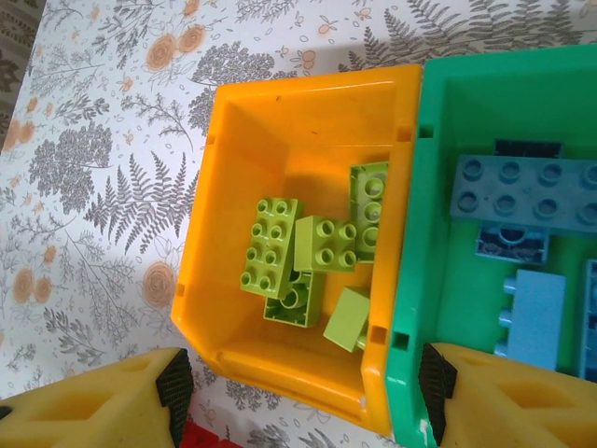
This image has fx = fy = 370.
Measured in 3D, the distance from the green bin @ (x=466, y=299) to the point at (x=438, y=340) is 0.028 m.
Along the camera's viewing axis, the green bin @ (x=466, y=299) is 0.205 m out.
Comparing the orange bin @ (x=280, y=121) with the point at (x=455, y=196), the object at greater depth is the orange bin @ (x=280, y=121).
